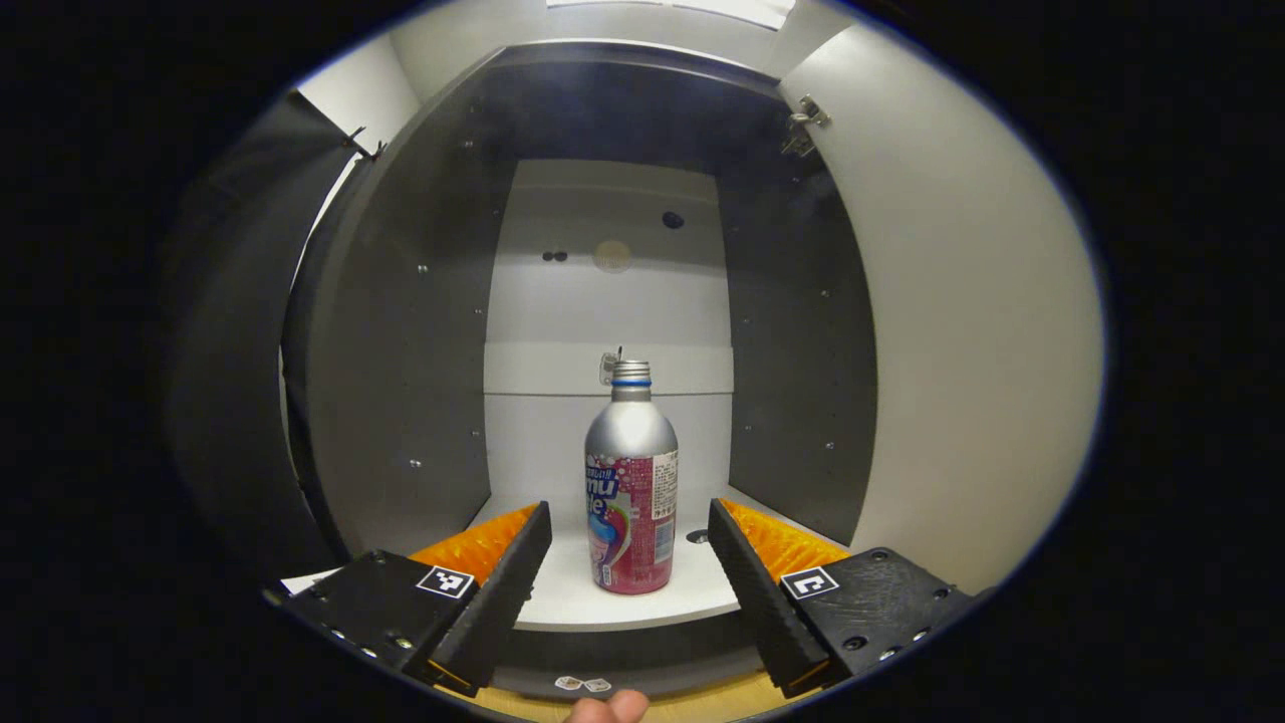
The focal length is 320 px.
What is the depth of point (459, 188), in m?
0.223
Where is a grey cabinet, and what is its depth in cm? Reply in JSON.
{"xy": [401, 350], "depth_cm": 17.5}
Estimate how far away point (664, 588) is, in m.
0.190
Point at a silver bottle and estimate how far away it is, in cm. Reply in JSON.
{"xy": [630, 491], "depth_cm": 18.1}
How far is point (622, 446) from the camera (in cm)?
18.5
